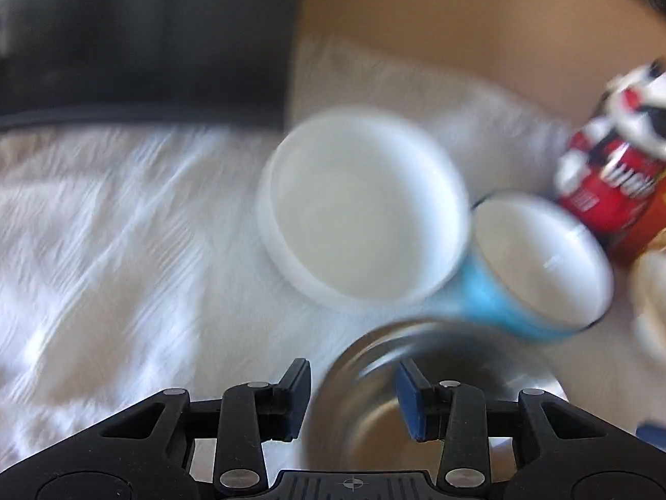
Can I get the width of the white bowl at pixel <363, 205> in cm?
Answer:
15.0 cm
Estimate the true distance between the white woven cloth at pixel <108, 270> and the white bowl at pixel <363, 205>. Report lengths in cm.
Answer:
20.2 cm
